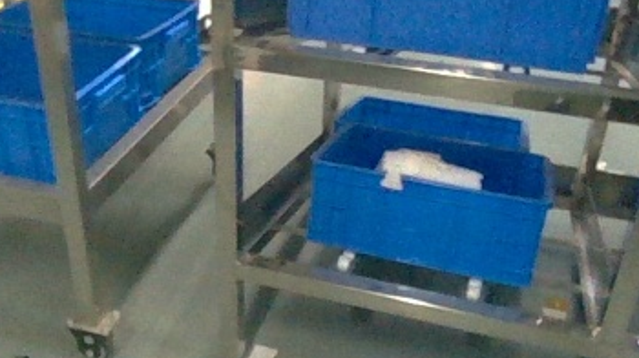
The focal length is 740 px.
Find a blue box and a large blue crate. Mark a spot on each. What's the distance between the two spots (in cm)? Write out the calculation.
Blue box: pixel (512, 2), depth ≈ 104.9 cm
Large blue crate: pixel (482, 234), depth ≈ 130.4 cm
Offset across the image ≈ 34.4 cm
Depth offset = 130.4 - 104.9 = 25.5 cm
Total distance = √(offset across the image² + depth offset²) = √(34.4² + 25.5²) = 42.8 cm
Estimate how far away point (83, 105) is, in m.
1.324
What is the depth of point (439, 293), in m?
1.307
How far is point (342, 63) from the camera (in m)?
1.101
